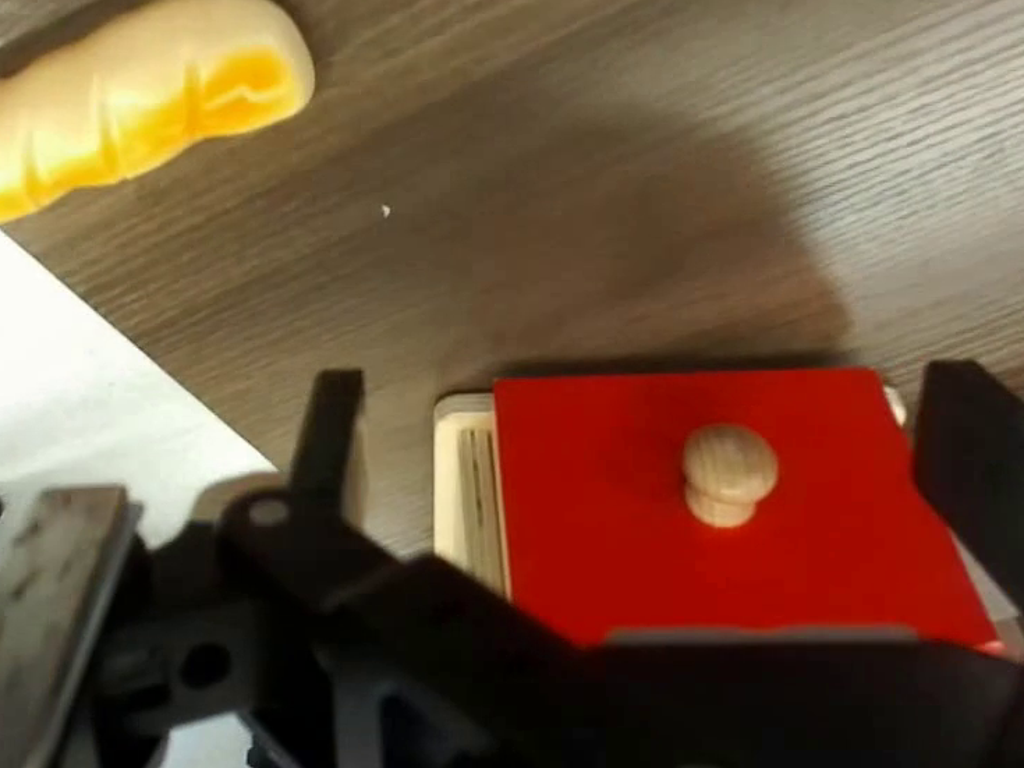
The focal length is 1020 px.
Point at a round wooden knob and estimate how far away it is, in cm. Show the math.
Pixel: (729, 457)
Edges: (730, 425), (730, 526)
Apparent size = 526 - 425 = 101 px
True size ≈ 2.7 cm
Depth = focal length * true size / apparent size = 1020 * 2.7 / 101 = 27.3 cm
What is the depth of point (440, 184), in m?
0.28
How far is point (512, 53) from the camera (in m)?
0.25
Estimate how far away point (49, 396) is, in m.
1.45
